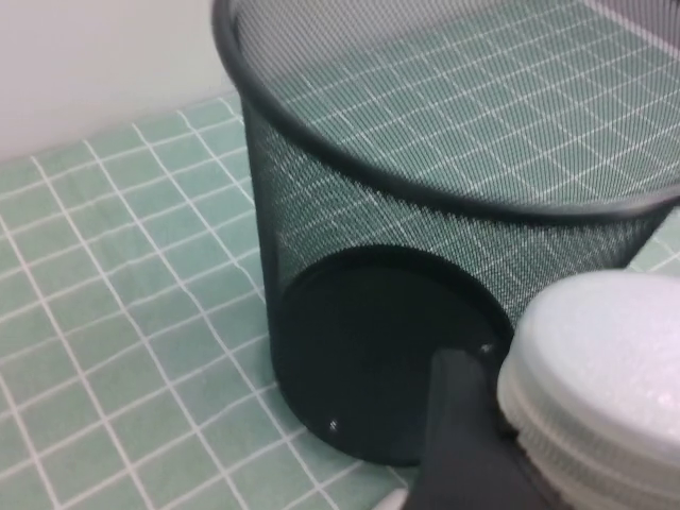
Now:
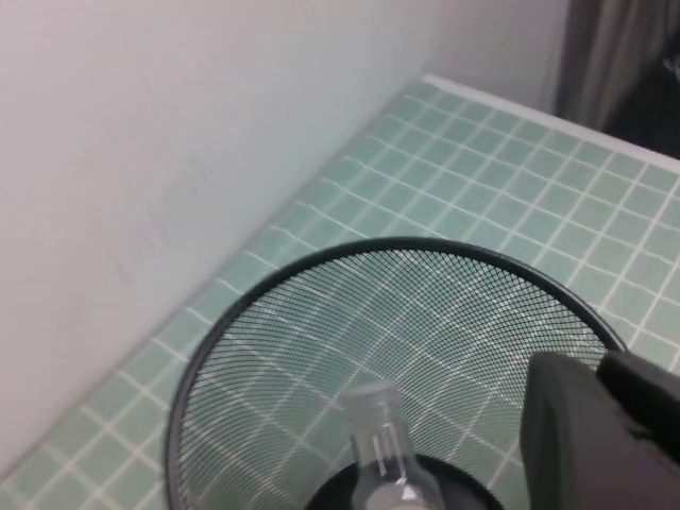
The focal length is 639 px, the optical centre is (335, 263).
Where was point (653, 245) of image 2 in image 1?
out of view
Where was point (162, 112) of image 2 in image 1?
out of view
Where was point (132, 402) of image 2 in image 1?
[183, 132]
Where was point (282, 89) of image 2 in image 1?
out of view
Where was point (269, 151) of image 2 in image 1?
out of view
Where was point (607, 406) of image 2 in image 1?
on the gripper
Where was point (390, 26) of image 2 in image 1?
out of view
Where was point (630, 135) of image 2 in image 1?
out of view
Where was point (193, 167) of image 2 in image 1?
out of view
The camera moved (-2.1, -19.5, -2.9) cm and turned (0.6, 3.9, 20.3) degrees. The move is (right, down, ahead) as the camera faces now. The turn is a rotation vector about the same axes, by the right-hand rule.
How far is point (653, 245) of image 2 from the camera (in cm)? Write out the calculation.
Match in image 1: out of view, so can't triangulate
Depth by eye ≈ 69.0 cm
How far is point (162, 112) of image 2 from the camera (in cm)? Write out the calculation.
Match in image 1: out of view, so can't triangulate
Depth by eye ≈ 55.9 cm
